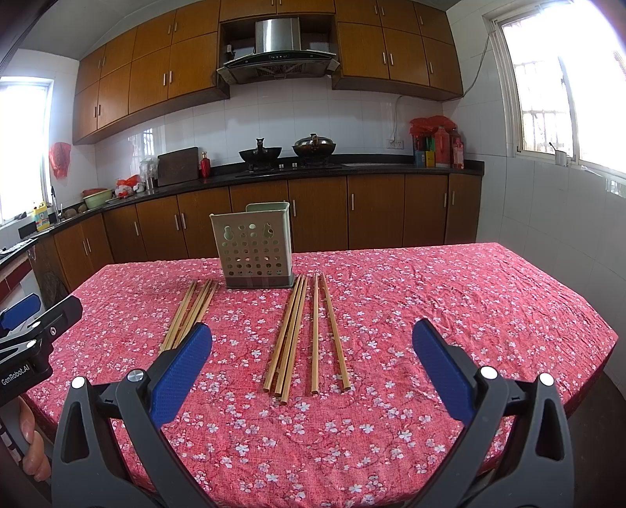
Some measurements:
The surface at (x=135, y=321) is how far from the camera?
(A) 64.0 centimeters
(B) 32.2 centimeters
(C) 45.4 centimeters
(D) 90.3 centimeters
B

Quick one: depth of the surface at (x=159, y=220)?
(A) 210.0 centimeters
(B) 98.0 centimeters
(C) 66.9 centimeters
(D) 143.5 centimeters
D

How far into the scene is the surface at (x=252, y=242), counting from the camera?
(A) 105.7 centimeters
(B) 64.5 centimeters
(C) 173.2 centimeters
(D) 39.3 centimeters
D

